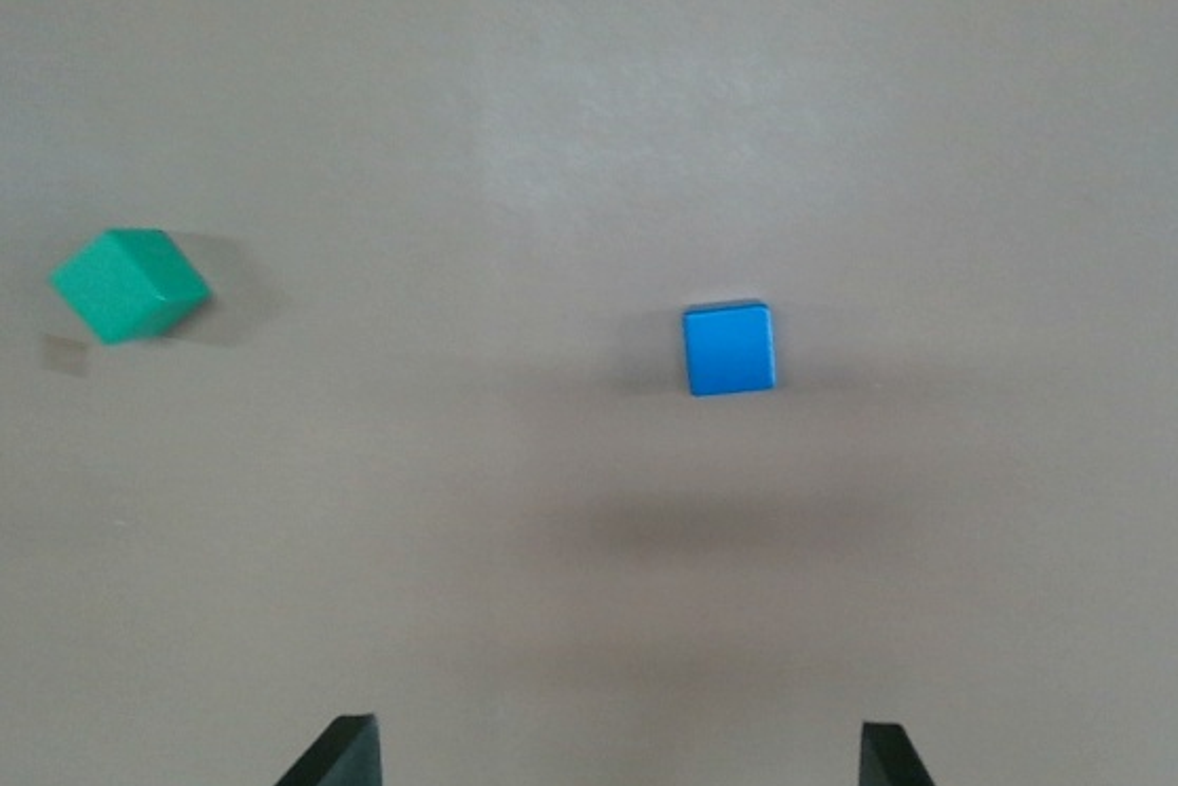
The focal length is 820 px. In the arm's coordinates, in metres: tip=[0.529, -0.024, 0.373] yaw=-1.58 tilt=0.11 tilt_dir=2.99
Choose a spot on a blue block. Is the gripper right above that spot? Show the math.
Blue block: pixel (729, 337)
Spot straight below the gripper: (666, 403)
Gap right in the image ≈ 0.039 m
Gap up in the image ≈ 0.047 m
Image right, in the arm's axes = (cos(yaw), sin(yaw)) = (cos(-1.58), sin(-1.58)) = (-0.009, -1.000)
Image up, in the arm's axes = (-sin(yaw), cos(yaw)) = (1.000, -0.009)
Move = gap right * image right + gap up * image up = 0.039 * (-0.009, -1.000) + 0.047 * (1.000, -0.009) = (0.047, -0.039) m
Target = tip + move = (0.529, -0.024) + (0.047, -0.039) = (0.576, -0.063) m
Length of the move = sqrt(0.047^2 + (-0.039)^2) = 0.061 m
Lined up (within 0.02 m)? 0.061 >= 0.02, so no
